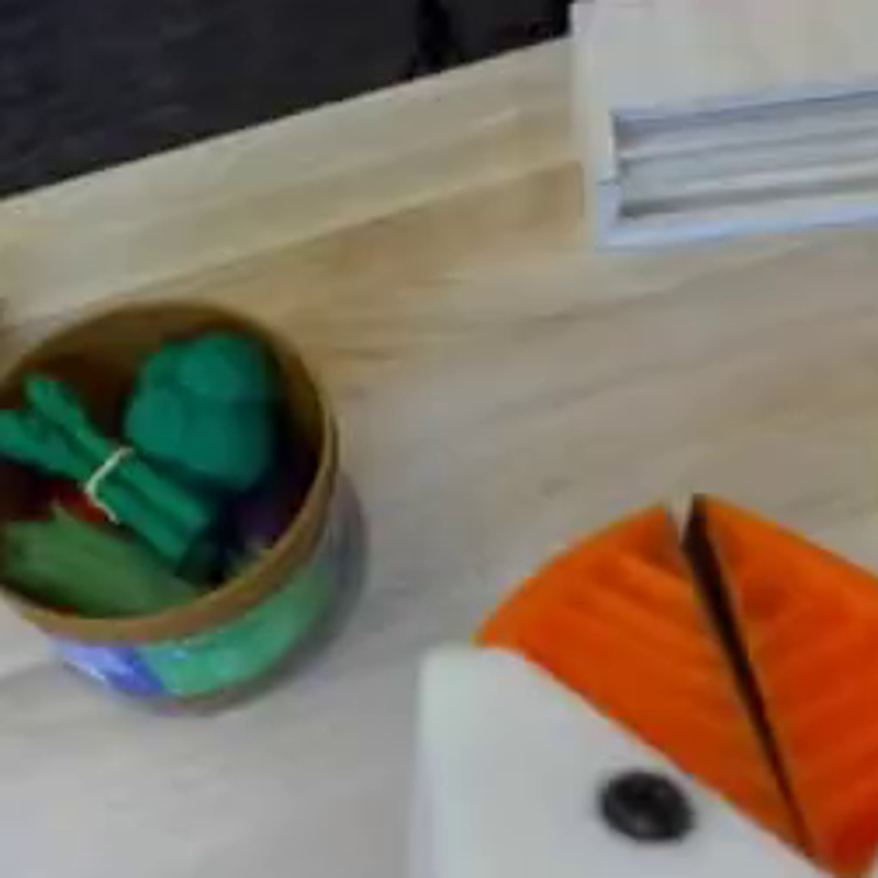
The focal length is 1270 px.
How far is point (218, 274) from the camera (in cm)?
61.9
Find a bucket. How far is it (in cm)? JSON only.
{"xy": [187, 655], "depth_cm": 44.2}
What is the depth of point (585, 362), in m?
0.564
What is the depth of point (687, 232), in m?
0.586
